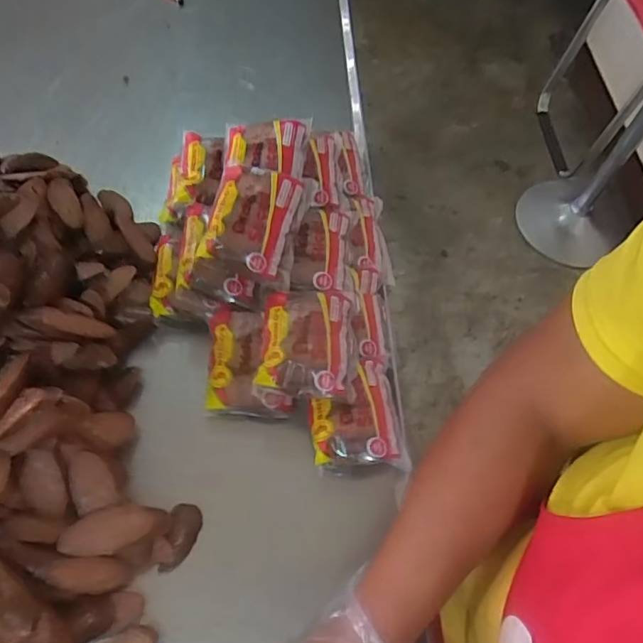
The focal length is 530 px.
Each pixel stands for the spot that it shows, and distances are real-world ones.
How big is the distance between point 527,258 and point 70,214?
157.9 cm

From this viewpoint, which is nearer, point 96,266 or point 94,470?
point 94,470

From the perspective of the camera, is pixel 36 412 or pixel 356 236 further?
pixel 356 236

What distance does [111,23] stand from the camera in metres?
1.163

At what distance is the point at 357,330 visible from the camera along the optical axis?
26.36 inches

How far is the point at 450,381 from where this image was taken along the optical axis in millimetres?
1573

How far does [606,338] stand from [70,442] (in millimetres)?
483

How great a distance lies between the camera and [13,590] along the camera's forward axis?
463 millimetres

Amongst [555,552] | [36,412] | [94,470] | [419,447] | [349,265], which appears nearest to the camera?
[555,552]

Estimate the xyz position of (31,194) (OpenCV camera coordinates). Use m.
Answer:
(-0.361, -0.158, 0.665)

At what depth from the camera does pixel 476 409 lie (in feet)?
1.422

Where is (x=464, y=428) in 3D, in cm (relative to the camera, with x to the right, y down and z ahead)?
(11.8, 8.8, 43.9)

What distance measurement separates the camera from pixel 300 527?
572 mm

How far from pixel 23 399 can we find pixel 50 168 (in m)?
0.390

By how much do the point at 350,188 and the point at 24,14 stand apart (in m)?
1.017

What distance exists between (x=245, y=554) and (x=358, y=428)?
7.17 inches

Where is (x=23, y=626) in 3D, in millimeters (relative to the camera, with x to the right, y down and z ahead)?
(-265, 271, 456)

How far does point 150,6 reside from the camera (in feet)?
3.457

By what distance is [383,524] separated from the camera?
578 millimetres

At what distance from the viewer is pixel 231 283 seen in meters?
0.635

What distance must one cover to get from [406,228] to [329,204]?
49.45 inches

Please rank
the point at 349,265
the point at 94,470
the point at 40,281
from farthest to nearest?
the point at 349,265 → the point at 40,281 → the point at 94,470

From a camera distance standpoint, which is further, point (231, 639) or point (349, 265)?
point (349, 265)
